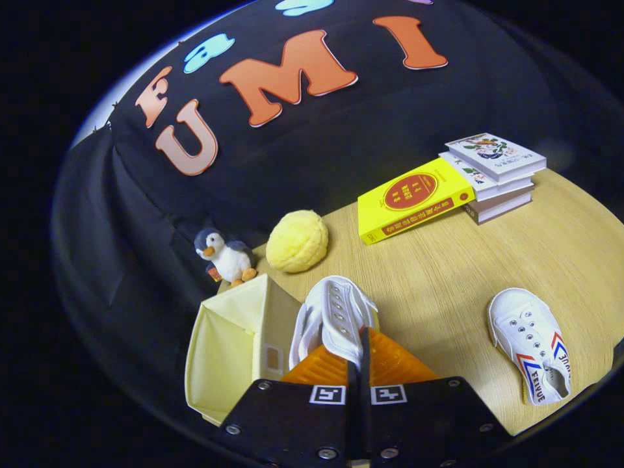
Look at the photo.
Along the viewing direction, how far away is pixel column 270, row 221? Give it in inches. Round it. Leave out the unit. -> 33
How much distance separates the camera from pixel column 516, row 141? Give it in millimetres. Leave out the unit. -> 407
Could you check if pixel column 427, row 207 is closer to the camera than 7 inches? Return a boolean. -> false
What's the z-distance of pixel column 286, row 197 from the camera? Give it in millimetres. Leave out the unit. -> 754
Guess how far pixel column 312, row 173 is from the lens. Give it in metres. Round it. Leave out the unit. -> 0.67
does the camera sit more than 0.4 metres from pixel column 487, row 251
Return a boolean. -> false
